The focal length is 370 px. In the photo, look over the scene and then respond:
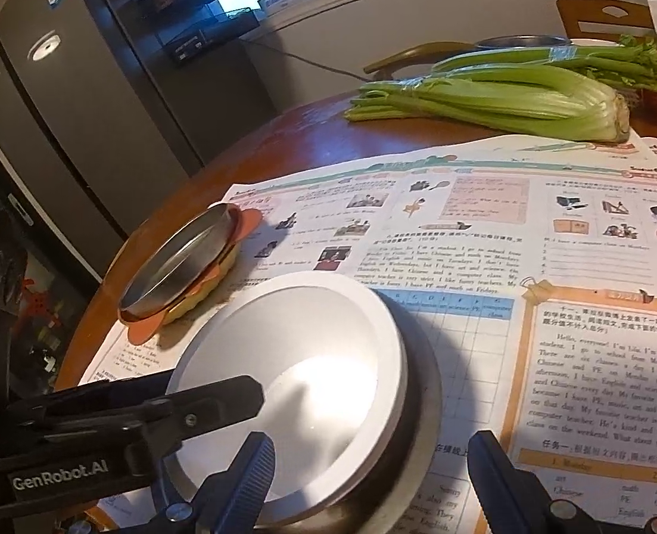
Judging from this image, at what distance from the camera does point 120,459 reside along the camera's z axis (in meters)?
0.084

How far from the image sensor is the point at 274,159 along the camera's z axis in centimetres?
54.2

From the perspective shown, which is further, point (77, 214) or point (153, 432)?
point (77, 214)

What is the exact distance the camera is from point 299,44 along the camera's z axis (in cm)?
127.5

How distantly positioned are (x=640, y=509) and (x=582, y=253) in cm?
14.9

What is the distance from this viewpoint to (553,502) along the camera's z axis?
2.36 inches

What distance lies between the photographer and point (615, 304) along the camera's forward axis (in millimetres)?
148

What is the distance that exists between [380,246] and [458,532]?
7.61 inches

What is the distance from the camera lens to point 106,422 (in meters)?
0.090

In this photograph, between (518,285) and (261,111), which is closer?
(518,285)

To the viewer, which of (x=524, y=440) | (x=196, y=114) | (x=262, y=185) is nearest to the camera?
(x=524, y=440)

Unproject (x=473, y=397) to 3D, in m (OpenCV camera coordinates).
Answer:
(0.066, 0.058, 0.148)

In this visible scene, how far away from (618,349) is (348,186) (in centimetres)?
27.7

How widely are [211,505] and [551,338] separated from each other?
16.2 cm

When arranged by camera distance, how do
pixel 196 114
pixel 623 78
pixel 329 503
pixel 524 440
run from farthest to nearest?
1. pixel 196 114
2. pixel 623 78
3. pixel 524 440
4. pixel 329 503

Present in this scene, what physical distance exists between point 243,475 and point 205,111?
1.227 m

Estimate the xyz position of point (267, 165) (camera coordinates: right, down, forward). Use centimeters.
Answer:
(-9.3, -15.3, 53.2)

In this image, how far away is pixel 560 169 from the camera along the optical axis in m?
0.254

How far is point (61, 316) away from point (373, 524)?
78.58 inches

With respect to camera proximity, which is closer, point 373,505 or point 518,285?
point 373,505

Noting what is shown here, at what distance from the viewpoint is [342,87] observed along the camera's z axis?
4.519ft

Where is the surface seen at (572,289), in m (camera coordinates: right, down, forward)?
(0.130, 0.007, 0.166)

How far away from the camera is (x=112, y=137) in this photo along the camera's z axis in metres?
0.950
